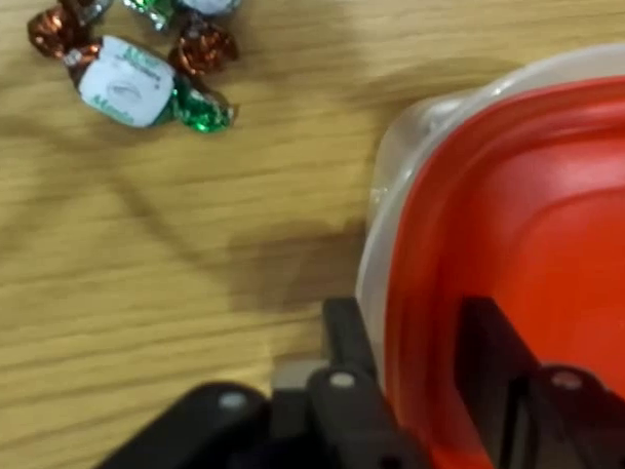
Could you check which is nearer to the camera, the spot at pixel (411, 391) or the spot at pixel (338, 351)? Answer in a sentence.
In this photo, of the spot at pixel (411, 391) and the spot at pixel (338, 351), the one closer to the camera is the spot at pixel (338, 351).
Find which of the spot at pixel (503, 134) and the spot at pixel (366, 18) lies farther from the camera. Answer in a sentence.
Looking at the spot at pixel (503, 134) and the spot at pixel (366, 18), the one further back is the spot at pixel (366, 18).
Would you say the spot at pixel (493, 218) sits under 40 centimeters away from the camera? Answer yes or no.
Yes.
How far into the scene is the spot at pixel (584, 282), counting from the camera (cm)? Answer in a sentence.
Judging by eye, the spot at pixel (584, 282) is 18.4 centimeters from the camera.
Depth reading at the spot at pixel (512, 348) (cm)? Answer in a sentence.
Relative to the camera, the spot at pixel (512, 348) sits at a depth of 14.5 centimeters.
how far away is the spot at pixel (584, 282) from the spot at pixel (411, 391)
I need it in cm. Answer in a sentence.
The 3D distance between the spot at pixel (411, 391) and the spot at pixel (584, 282) comes to 4.9 centimeters.
